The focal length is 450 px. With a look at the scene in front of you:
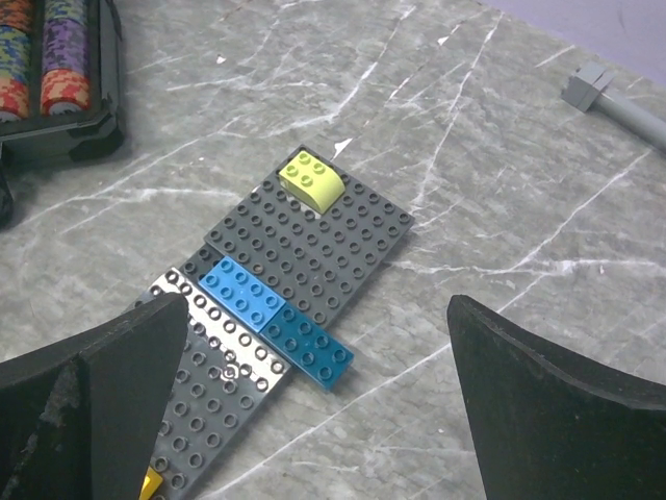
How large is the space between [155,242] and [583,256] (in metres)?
0.376

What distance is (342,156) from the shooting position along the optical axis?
440mm

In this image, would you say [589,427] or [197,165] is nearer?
[589,427]

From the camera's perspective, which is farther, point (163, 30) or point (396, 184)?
point (163, 30)

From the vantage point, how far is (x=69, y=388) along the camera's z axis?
3.30 inches

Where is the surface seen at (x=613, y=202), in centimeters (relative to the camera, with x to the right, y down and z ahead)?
(26.5, -4.5, 42.3)

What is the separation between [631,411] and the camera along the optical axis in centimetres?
5.8

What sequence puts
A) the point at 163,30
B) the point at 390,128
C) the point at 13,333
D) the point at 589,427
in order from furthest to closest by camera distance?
the point at 163,30 > the point at 390,128 > the point at 13,333 > the point at 589,427

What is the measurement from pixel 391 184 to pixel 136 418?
1.135 ft

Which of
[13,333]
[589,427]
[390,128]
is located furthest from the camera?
[390,128]

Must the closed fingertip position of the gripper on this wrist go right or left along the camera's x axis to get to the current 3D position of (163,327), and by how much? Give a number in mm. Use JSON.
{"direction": "left", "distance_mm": 43}

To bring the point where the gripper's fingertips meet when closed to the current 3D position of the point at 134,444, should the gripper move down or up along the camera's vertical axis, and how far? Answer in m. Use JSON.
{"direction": "down", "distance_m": 0.030}

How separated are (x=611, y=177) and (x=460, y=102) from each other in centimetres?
16.5

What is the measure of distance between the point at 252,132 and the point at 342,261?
17.6 centimetres

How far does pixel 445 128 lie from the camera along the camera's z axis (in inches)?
18.03

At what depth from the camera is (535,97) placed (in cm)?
48.0

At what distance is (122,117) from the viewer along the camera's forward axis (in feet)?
1.447

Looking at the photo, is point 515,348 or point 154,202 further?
point 154,202

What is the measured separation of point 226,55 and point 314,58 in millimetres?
98

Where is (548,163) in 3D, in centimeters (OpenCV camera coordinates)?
(21.2, -8.6, 44.1)

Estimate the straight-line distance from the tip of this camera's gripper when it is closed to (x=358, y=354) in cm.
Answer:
21.6

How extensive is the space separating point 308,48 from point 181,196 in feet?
0.751

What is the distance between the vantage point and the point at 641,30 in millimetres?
470

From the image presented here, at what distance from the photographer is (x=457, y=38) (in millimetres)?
519

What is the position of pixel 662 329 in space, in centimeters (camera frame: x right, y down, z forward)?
(27.1, 6.5, 36.8)

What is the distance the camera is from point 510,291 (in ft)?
1.249

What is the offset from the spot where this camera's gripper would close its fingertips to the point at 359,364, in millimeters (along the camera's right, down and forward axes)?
(26, 70, 202)
